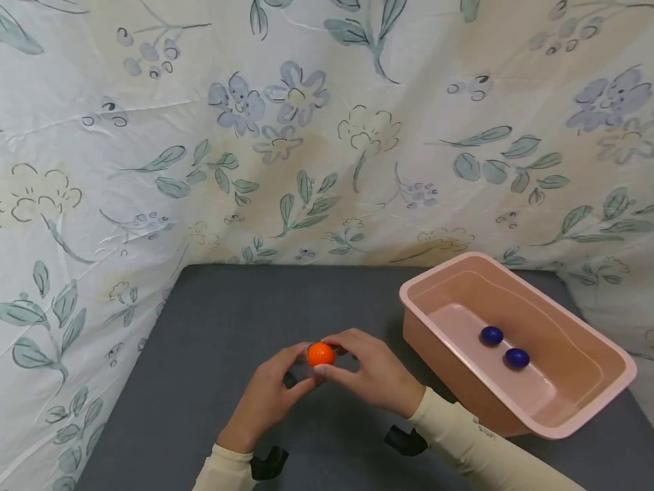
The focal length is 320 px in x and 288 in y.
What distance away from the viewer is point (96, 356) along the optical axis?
58.9 centimetres

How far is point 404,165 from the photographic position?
611 mm

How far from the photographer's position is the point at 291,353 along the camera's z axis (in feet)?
1.55

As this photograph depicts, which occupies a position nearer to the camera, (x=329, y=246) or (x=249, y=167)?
(x=249, y=167)

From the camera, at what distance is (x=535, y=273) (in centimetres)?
86.3

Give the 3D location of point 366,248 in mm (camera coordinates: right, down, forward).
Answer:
(100, 7, 812)

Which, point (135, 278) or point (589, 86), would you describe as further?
point (135, 278)

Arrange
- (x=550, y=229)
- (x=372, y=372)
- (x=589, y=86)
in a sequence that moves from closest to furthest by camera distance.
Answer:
(x=372, y=372)
(x=589, y=86)
(x=550, y=229)

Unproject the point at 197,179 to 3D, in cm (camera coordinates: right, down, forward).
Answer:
(-25.4, -14.4, 62.3)

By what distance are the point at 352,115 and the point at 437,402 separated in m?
0.48

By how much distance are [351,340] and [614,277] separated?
0.62 metres

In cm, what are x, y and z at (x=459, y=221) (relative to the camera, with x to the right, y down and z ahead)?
(29.5, -5.9, 71.8)

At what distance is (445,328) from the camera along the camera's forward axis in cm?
74.4

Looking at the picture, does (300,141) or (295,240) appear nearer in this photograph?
(300,141)

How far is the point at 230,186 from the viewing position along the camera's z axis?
2.113ft

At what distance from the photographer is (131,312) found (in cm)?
68.0

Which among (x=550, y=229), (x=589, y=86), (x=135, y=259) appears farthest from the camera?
(x=550, y=229)

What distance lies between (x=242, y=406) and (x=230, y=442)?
48 millimetres

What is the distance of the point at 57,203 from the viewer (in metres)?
0.46

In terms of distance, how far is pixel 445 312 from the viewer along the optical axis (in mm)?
760

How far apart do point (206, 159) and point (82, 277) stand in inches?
12.19

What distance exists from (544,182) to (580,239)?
205 mm

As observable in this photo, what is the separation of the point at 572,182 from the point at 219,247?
785mm
